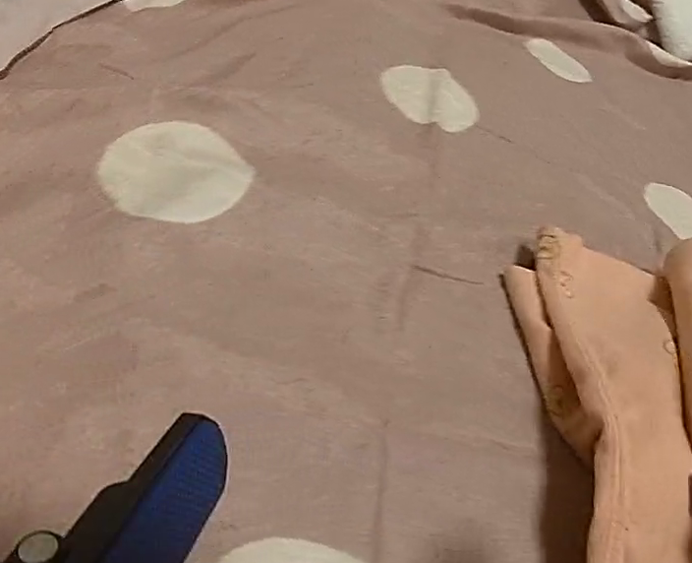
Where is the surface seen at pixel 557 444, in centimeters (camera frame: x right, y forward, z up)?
(7.3, 20.0, -5.9)

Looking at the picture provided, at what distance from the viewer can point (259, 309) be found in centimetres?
19.9

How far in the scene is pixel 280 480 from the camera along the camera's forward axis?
6.43 inches

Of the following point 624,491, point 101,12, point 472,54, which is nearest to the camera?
point 624,491

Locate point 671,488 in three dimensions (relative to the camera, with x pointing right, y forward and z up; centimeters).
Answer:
(9.7, 15.8, -6.6)

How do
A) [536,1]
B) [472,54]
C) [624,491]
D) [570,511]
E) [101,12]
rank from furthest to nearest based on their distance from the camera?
[536,1] → [472,54] → [101,12] → [570,511] → [624,491]

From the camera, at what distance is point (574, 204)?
1.017 feet

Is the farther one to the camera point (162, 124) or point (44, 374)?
point (162, 124)

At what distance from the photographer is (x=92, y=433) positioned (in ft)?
0.504

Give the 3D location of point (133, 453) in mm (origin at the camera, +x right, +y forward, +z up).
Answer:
(-60, 155, -46)

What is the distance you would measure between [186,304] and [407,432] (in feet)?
0.266

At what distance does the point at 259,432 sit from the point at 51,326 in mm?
71

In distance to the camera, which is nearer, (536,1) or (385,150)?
(385,150)

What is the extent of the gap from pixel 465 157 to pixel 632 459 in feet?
0.606

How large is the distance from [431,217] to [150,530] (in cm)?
19.9

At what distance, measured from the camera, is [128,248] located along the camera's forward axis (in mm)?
196

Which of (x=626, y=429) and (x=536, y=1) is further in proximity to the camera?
(x=536, y=1)

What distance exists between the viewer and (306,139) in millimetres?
265

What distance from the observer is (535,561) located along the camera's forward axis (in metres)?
0.166

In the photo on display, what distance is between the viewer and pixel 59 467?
145mm

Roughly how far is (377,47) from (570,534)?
0.949 ft

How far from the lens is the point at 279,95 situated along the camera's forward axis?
28.1 cm

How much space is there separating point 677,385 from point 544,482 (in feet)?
0.195
